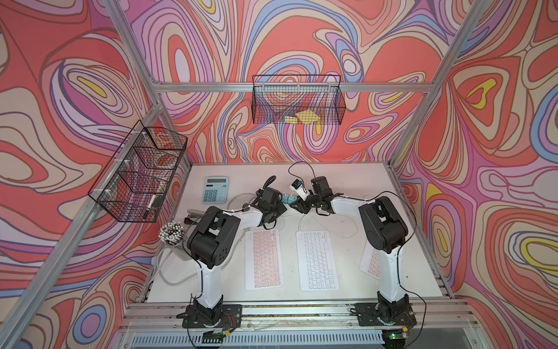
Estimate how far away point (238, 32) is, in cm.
79.0
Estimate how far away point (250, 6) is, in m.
0.73
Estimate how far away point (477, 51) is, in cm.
73.0
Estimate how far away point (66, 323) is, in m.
0.56
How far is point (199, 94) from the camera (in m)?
0.96
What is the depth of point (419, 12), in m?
0.74
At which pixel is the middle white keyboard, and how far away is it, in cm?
(317, 265), 86.4 cm
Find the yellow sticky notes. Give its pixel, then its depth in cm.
(308, 116), 92.6 cm
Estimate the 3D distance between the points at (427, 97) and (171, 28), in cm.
106.7
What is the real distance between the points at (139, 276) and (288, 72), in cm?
102.1
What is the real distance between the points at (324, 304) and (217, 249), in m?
0.50
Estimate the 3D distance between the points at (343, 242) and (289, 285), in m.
0.29
